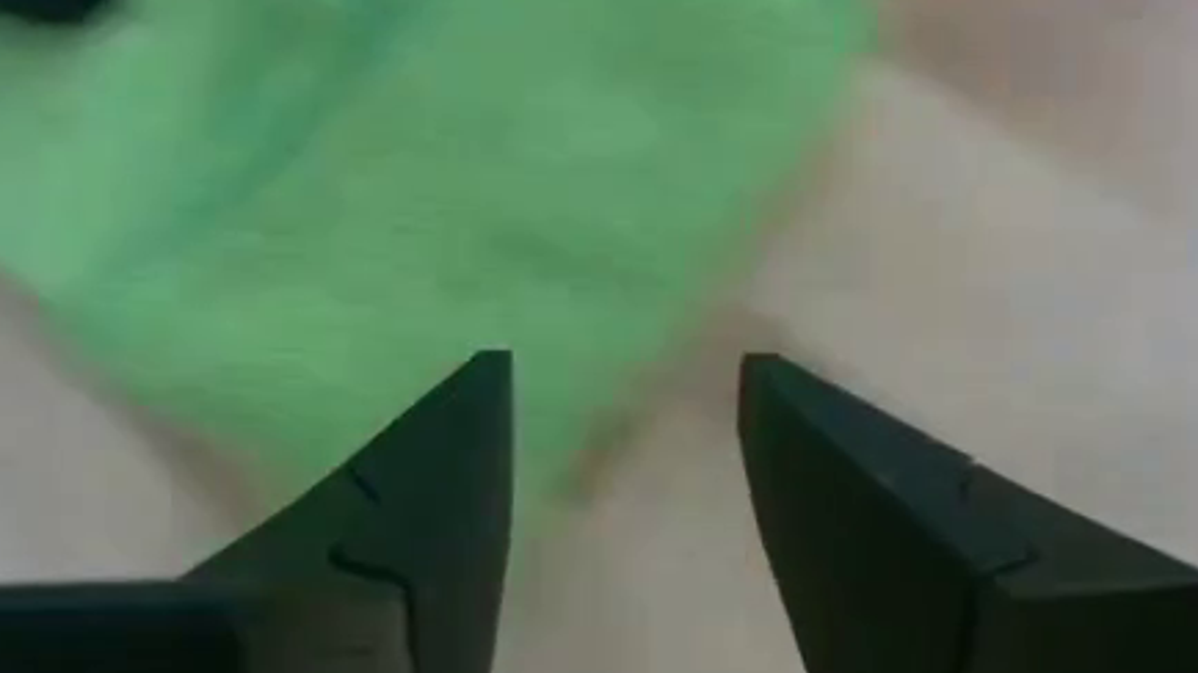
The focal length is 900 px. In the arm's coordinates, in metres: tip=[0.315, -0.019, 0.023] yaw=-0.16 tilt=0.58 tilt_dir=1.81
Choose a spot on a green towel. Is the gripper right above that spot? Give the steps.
Green towel: pixel (431, 117)
Going straight down, the gripper lands at: (688, 394)
Gap right in the image ~ -0.044 m
Gap up in the image ~ 0.049 m
Image right, in the arm's axes = (cos(yaw), sin(yaw)) = (cos(-0.16), sin(-0.16)) = (0.987, -0.159)
Image up, in the arm's axes = (-sin(yaw), cos(yaw)) = (0.159, 0.987)
Move = gap right * image right + gap up * image up = -0.044 * (0.987, -0.159) + 0.049 * (0.159, 0.987) = (-0.036, 0.055) m
New position = tip + move = (0.315, -0.019) + (-0.036, 0.055) = (0.279, 0.036) m
Distance to move = sqrt((-0.036)**2 + 0.055**2) = 0.066 m
Lined up (within 0.02 m)? 0.066 >= 0.02, so no
